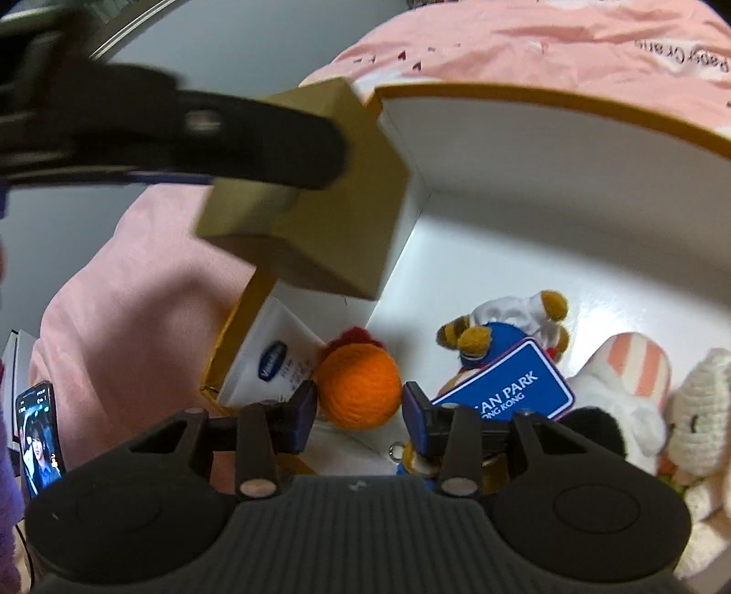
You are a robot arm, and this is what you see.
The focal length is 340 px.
Operator: Which is further off, the white tube @ <274, 361> or the orange crochet ball @ <359, 388>?
1: the orange crochet ball
2: the white tube
Robot: 2
Operator: Which is further off, the surface at <113, 290> or the blue tag @ <507, 388>?
1: the blue tag @ <507, 388>
2: the surface at <113, 290>
Robot: 2
Operator: Which is further off, the surface at <299, 240> or the surface at <70, 371>?
1: the surface at <299, 240>
2: the surface at <70, 371>
Robot: 2
Operator: Which is further off, the surface at <219, 165> or the surface at <533, 290>?
1: the surface at <533, 290>
2: the surface at <219, 165>
Robot: 1
Operator: Which is further off, the surface at <349, 123> or the surface at <326, 405>?
1: the surface at <349, 123>
2: the surface at <326, 405>
Robot: 2
Operator: I'm wondering how far the blue tag @ <507, 388> is from the white tube @ <274, 361>.
1: 17 cm
2: 27 cm
3: 42 cm
4: 11 cm
Robot: 4
Operator: Could you tell me how far apart the surface at <219, 165> and the orange crochet ball @ <359, 388> really are?
1: 3 cm
2: 10 cm
3: 6 cm
4: 17 cm
Robot: 2
Operator: Checking: how far is the surface at <349, 123> from the surface at <113, 290>?
1: 13 cm
2: 19 cm
Robot: 2
